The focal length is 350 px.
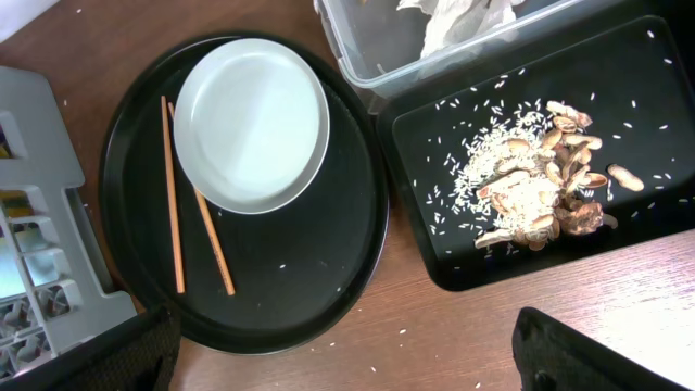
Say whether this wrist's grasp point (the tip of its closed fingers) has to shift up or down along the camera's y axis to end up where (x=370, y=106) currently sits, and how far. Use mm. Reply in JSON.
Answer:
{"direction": "up", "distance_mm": 125}

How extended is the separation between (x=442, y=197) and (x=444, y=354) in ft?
0.543

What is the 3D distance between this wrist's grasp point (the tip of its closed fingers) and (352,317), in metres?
0.313

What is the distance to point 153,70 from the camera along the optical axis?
1.348ft

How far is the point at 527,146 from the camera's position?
13.18 inches

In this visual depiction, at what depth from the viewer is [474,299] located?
0.357 meters

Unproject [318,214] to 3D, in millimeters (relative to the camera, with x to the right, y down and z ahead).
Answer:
(-28, 22, 389)

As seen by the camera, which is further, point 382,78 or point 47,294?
point 47,294

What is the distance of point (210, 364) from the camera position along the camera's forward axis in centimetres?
44.1

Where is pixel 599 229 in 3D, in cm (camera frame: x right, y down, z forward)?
(23.3, 3.2, 31.8)

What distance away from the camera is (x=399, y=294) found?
0.376m

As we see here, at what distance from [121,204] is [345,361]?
0.343 metres

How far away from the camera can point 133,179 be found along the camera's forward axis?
0.449 metres

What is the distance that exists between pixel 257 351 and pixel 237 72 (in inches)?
12.47

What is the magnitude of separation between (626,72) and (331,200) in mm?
299

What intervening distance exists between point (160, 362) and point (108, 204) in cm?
43.7

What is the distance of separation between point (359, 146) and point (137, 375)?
31.4 cm

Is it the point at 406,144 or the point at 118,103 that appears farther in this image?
the point at 118,103

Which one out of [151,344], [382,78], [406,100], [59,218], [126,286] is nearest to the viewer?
[151,344]

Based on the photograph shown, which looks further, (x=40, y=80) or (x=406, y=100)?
(x=40, y=80)

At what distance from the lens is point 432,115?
1.169 feet

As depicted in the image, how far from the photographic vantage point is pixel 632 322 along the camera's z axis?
0.322 m

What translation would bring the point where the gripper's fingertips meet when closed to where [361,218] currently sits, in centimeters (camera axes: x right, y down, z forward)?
(1.8, -0.9, 28.2)

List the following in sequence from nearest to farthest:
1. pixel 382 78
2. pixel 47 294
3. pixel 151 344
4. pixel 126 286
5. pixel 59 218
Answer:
pixel 151 344 < pixel 382 78 < pixel 47 294 < pixel 59 218 < pixel 126 286

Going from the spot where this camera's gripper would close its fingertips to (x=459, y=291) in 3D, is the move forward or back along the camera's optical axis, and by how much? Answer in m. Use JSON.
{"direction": "forward", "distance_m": 0.235}

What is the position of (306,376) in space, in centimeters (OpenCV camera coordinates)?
(-4.4, 21.2, 40.9)

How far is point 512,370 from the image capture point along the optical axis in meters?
0.352
